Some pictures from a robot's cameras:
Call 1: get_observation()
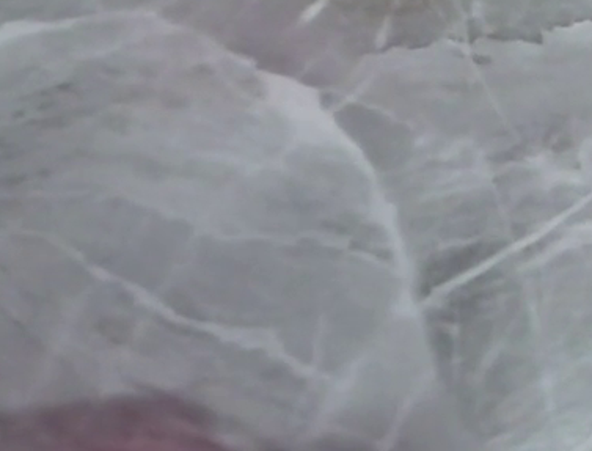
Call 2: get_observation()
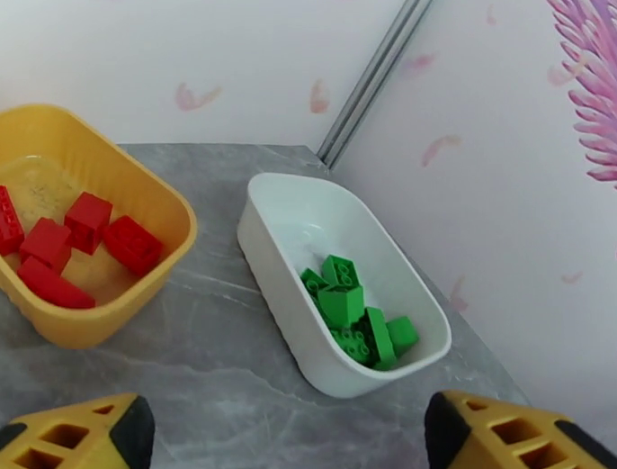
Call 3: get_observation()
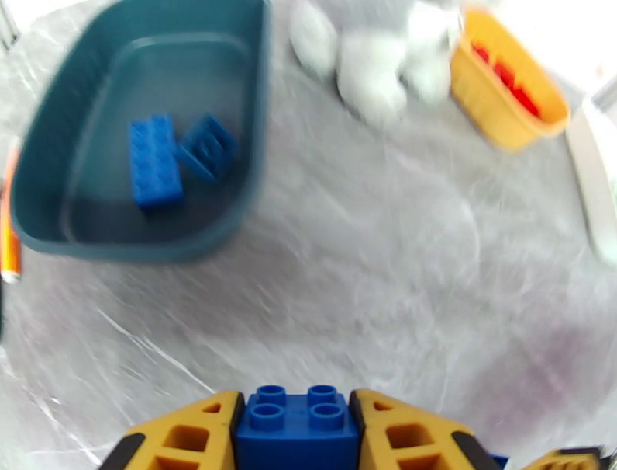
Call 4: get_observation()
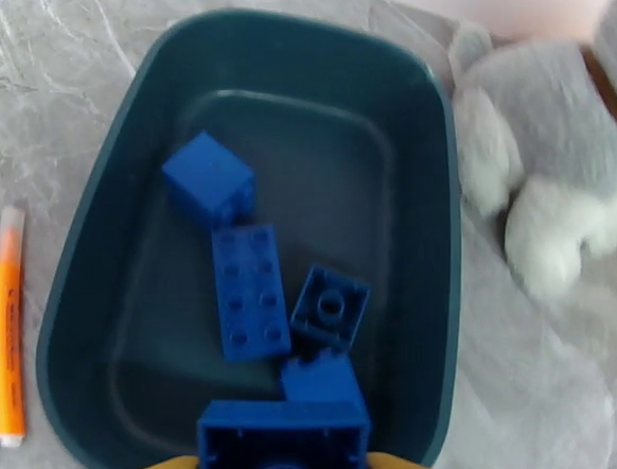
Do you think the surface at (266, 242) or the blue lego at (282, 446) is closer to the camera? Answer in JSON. {"value": "blue lego at (282, 446)"}
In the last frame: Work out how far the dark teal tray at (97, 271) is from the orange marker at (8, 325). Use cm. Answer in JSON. {"value_cm": 7.0}
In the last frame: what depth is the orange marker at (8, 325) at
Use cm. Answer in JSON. {"value_cm": 18.9}
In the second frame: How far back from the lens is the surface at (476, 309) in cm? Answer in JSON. {"value_cm": 56.4}
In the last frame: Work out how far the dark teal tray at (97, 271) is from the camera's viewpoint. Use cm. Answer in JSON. {"value_cm": 18.2}
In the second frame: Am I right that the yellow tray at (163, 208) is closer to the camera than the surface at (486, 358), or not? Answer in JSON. {"value": true}
